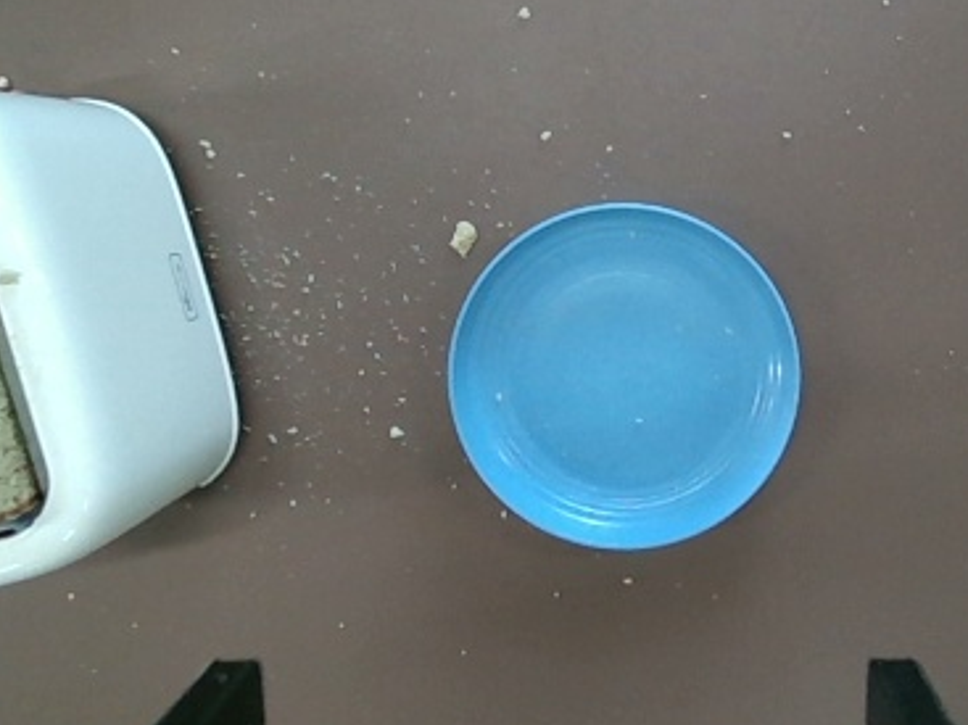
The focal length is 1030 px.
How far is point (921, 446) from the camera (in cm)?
60.0
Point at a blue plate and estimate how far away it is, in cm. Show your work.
Pixel: (621, 357)
Opposite edges: (452, 375), (797, 375)
Size in pixels = 797 - 452 = 345 px
Physical size ≈ 19.5 cm
Distance = focal length · physical size / size in pixels = 1030 · 19.5 / 345 = 58.2 cm
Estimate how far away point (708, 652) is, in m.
0.62
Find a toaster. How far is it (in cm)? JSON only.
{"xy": [48, 191], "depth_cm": 45.1}
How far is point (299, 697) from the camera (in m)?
0.62
